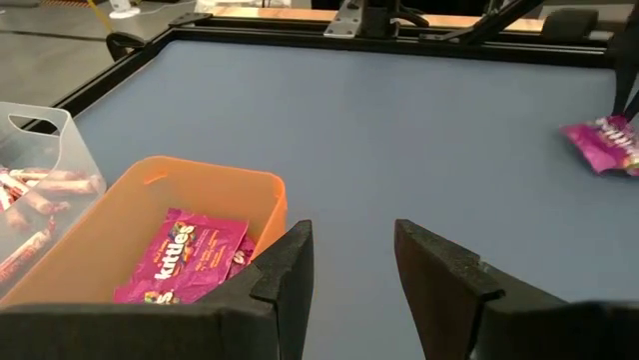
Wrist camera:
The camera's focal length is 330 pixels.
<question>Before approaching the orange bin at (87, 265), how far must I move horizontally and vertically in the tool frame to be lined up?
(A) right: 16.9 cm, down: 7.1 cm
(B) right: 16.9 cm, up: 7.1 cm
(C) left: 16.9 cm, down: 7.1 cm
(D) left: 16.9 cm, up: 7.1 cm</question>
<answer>(C) left: 16.9 cm, down: 7.1 cm</answer>
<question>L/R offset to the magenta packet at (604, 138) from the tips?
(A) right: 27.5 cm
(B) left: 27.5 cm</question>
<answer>(A) right: 27.5 cm</answer>
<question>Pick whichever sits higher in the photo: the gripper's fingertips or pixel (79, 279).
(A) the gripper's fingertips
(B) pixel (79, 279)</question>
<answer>(A) the gripper's fingertips</answer>
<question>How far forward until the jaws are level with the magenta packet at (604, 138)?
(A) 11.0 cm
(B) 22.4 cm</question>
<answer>(B) 22.4 cm</answer>
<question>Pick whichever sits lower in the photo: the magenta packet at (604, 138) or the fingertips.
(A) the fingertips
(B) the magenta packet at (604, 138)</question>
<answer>(A) the fingertips</answer>
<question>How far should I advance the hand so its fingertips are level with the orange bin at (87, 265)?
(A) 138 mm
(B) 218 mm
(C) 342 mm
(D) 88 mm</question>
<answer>(D) 88 mm</answer>
